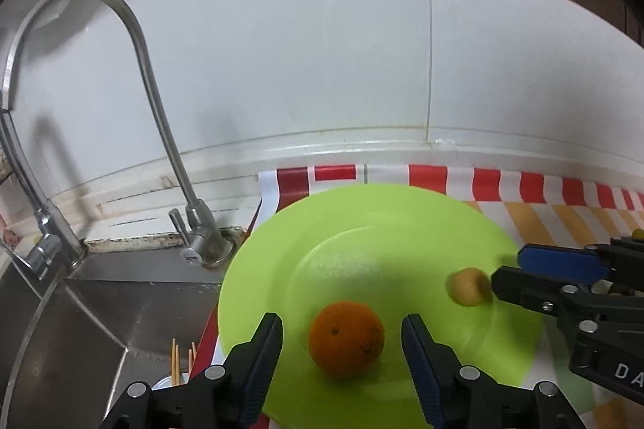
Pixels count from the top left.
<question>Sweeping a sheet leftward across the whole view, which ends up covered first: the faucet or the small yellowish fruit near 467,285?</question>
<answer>the small yellowish fruit</answer>
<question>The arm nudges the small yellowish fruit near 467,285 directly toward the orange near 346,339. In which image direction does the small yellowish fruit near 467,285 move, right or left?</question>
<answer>left</answer>
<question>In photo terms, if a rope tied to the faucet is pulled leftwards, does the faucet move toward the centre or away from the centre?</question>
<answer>away from the centre</answer>
